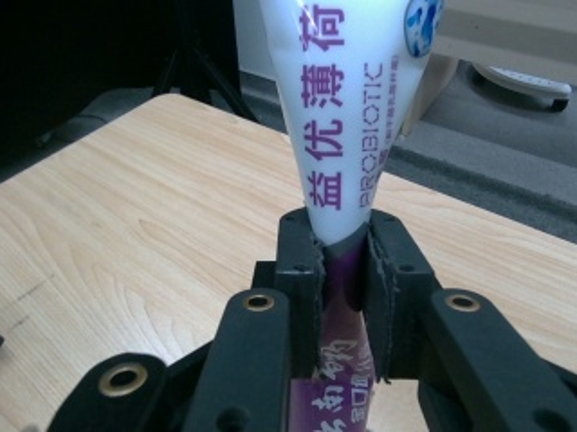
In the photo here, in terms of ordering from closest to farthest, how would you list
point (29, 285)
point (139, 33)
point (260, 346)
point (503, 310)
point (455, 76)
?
point (260, 346)
point (503, 310)
point (29, 285)
point (139, 33)
point (455, 76)

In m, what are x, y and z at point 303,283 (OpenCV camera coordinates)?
(0.003, 0.013, 0.077)

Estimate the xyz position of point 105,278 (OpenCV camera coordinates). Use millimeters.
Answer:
(-144, 49, 313)

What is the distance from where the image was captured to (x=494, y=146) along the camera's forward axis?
1379 millimetres

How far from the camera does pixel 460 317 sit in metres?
0.07

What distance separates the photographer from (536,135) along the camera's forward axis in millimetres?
1414

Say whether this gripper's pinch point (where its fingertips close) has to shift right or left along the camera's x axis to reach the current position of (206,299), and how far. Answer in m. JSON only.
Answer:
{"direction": "left", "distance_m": 0.074}

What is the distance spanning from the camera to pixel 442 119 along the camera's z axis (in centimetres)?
151.2

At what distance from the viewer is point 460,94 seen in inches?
64.28

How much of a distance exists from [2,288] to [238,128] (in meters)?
0.27

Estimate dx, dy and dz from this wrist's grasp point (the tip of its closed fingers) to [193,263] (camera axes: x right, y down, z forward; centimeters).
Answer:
(-8.9, 3.0, 20.8)

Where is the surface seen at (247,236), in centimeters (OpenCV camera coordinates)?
(-3.4, 1.8, 33.8)

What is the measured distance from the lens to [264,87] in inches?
66.21

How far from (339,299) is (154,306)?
9.18 inches

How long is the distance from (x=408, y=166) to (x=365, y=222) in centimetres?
131.9

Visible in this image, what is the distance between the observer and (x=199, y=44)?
135.0cm

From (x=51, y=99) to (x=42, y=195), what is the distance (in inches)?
47.40

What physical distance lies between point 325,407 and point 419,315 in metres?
0.04

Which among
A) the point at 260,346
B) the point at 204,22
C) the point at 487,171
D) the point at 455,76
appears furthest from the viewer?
the point at 455,76

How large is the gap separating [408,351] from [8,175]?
5.399 ft

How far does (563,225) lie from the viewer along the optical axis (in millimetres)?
1118

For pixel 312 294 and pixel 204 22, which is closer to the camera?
pixel 312 294

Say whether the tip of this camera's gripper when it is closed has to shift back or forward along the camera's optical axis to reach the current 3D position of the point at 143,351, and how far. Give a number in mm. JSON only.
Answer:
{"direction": "forward", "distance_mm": 156}

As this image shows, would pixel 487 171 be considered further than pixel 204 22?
No

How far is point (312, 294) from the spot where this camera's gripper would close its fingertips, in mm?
36

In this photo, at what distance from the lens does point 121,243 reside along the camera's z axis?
1.106 feet

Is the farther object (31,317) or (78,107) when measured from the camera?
(78,107)
